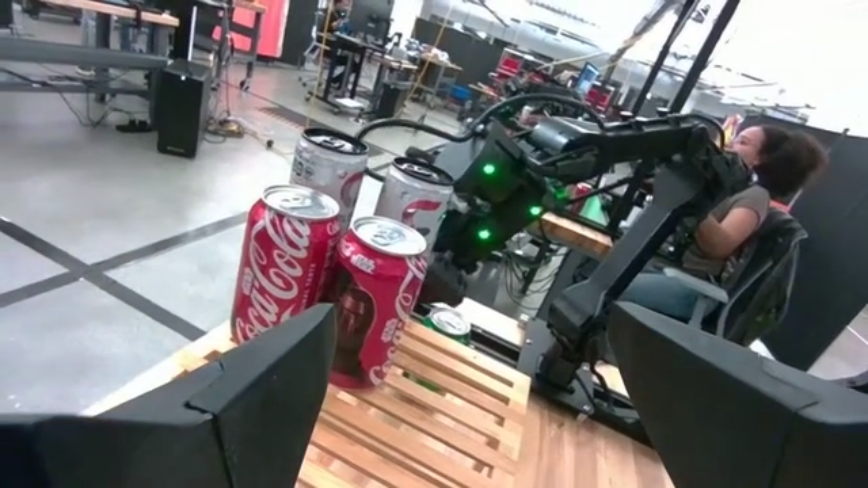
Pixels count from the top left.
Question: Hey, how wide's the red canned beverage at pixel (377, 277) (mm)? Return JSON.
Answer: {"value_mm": 60}

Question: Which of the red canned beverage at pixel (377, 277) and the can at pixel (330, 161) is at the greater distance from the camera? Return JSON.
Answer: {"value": "can"}

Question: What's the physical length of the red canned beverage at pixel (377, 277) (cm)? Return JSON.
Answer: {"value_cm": 12.8}

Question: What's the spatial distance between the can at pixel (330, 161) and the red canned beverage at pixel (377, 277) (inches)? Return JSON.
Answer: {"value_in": 4.5}

